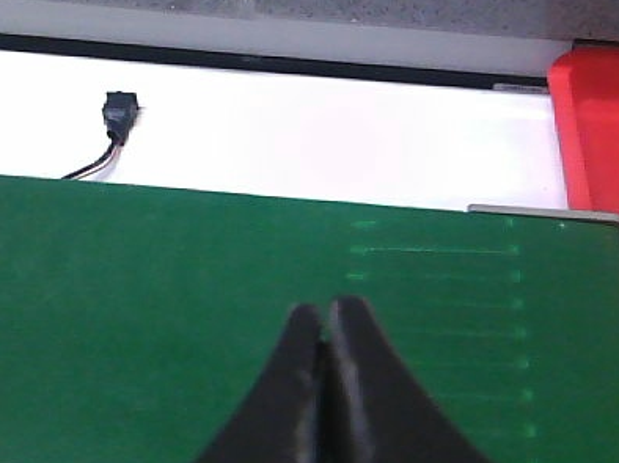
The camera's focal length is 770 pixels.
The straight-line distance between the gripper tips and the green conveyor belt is 25.7 centimetres.
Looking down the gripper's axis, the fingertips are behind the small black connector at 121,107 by 39.5 centimetres.
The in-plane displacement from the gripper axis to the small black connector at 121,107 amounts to 13.8 centimetres left and 8.3 centimetres down.
